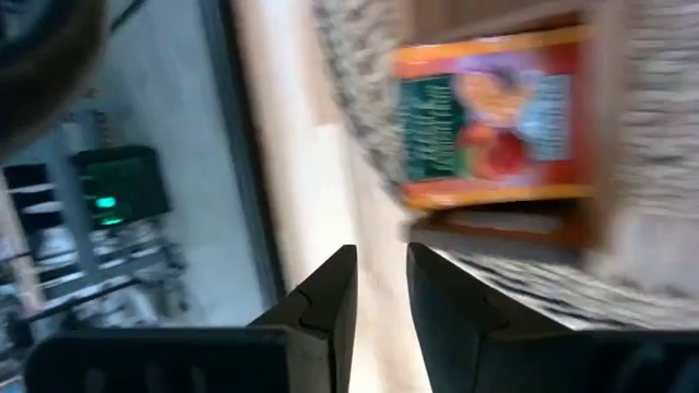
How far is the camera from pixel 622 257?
15.9 centimetres

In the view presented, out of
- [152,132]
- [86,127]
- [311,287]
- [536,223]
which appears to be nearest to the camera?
[311,287]

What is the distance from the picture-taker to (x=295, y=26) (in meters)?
0.26

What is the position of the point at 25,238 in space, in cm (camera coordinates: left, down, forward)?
(205.9, 24.6, 221.1)

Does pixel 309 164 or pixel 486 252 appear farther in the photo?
pixel 309 164

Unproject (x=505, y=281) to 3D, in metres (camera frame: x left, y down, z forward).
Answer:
(-0.086, 0.046, 0.197)

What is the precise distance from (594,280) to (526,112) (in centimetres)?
9.4

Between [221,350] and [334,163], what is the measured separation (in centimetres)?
23.4

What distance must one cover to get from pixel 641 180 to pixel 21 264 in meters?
2.89

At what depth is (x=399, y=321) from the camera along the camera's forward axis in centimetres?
26.1

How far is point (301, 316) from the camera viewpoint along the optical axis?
6.3 cm

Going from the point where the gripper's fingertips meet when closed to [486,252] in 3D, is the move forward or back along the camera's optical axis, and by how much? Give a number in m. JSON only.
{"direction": "forward", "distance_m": 0.026}

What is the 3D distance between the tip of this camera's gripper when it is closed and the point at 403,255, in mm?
138

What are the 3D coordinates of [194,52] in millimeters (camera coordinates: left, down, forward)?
(814, -763, 1826)

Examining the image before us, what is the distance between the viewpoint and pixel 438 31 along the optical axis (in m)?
0.16

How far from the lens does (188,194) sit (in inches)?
88.50

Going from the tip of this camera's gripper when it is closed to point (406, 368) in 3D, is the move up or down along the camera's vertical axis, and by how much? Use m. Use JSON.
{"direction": "down", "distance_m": 0.109}

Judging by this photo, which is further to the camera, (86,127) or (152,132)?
(86,127)

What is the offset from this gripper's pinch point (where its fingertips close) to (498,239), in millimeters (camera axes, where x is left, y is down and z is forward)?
(-45, -4, 22)

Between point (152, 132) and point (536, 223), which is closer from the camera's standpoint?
point (536, 223)

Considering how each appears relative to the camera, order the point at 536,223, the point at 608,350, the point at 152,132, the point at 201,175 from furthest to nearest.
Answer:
the point at 152,132 > the point at 201,175 > the point at 536,223 > the point at 608,350

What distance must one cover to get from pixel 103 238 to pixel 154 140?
2.529ft

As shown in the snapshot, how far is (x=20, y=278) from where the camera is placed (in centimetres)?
208.8

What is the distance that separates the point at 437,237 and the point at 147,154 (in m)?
2.57

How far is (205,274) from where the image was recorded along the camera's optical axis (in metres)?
2.36

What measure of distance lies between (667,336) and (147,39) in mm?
2613

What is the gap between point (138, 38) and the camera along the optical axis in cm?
217.3
